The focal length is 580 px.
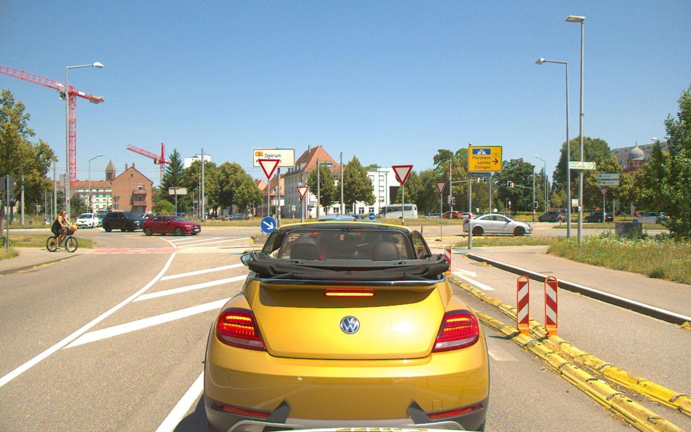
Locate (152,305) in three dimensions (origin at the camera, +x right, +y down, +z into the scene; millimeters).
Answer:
(-3449, 1526, 10057)

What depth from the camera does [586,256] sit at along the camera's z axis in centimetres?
1718

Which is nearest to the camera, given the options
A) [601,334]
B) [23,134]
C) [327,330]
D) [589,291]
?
[327,330]

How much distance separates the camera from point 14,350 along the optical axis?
22.1 feet

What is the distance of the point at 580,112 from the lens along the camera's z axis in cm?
2090

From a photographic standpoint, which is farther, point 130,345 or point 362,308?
point 130,345

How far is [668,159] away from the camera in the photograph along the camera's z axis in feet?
82.5

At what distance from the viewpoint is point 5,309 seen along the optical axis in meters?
10.1

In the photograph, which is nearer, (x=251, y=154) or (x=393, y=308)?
(x=393, y=308)

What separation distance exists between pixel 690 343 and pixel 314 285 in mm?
5877

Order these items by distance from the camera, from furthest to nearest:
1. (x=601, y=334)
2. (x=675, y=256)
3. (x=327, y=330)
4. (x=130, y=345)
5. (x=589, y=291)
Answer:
(x=675, y=256) → (x=589, y=291) → (x=601, y=334) → (x=130, y=345) → (x=327, y=330)

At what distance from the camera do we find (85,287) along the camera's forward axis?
43.1ft

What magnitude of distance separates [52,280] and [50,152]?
76.1ft

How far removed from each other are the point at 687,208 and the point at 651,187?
7.73 feet

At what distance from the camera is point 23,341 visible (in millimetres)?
7245

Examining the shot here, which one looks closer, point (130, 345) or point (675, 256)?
point (130, 345)

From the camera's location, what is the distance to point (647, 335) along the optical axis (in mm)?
7551

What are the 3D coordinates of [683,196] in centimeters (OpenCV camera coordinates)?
(1375, -65, 2404)

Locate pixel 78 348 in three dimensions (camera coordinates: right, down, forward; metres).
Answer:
(-3.18, 1.52, 6.80)

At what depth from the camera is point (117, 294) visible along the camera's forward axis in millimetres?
11581

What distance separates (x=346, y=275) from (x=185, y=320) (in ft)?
18.1

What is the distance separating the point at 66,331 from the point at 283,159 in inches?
712

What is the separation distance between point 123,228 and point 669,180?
4067 cm
